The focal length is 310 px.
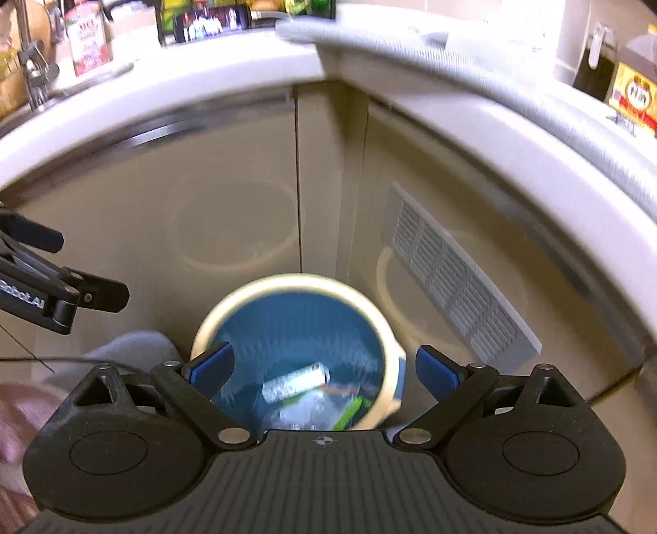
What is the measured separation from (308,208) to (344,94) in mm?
174

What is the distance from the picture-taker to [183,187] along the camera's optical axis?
32.0cm

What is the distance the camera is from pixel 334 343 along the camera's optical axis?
1.782 ft

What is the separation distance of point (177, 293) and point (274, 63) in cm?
34.3

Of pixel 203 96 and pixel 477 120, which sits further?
pixel 203 96

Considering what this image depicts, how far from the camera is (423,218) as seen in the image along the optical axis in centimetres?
30.4

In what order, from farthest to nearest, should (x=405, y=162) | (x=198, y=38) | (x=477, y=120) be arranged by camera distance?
(x=198, y=38) → (x=405, y=162) → (x=477, y=120)

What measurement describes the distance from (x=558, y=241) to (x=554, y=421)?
0.16m

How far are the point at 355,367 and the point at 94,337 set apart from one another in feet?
1.51

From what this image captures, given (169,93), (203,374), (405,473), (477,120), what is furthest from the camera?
(169,93)

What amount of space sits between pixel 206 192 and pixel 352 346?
0.34m

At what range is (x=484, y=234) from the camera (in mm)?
234

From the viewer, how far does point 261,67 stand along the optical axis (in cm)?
25.4

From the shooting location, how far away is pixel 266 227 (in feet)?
1.40

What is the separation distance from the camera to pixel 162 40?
0.44 m

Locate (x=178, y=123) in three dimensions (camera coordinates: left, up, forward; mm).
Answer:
(153, 156, 262)

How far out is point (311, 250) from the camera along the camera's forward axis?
50.8 centimetres

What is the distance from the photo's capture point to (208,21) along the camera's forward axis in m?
0.44

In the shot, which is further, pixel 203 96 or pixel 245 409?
pixel 245 409

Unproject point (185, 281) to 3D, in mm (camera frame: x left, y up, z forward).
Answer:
(208, -10, 420)

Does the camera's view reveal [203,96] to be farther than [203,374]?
Yes

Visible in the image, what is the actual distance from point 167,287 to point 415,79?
1.332 feet

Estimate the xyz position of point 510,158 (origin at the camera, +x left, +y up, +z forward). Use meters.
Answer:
(-0.116, 0.074, 0.161)
